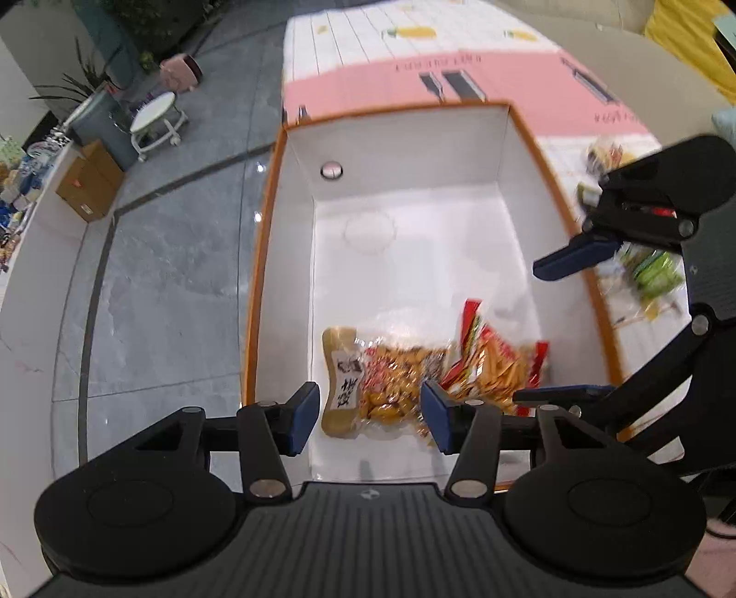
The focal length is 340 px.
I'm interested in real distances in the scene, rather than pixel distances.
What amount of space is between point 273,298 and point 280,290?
0.059ft

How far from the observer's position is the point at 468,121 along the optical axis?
26.5cm

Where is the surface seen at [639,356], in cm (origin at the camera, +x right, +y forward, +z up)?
(25.5, 24.9, -4.6)

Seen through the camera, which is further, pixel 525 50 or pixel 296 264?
pixel 525 50

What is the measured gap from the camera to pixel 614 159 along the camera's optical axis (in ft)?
1.034

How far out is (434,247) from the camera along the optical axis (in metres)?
0.321

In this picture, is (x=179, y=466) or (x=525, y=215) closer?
(x=179, y=466)

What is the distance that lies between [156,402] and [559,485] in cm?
89.4

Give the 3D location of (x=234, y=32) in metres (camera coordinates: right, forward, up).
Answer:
(-1.029, 1.824, 2.092)

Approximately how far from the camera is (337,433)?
0.249 m

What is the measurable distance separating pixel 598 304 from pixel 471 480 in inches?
6.27

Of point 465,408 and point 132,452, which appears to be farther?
point 465,408

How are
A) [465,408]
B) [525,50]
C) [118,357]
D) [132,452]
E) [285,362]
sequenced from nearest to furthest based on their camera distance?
[132,452]
[465,408]
[285,362]
[525,50]
[118,357]

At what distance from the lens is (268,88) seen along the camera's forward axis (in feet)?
4.004

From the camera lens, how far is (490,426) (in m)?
0.087

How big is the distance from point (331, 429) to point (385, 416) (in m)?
0.045

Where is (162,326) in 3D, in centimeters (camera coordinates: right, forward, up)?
(-55.7, 79.8, -5.1)

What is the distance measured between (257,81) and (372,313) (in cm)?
152.5

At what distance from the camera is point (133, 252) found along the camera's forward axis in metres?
0.937

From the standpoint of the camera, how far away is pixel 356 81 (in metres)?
0.474

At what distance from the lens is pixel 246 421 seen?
3.48 inches

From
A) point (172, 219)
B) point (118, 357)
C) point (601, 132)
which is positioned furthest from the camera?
point (172, 219)

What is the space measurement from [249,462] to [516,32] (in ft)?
2.833
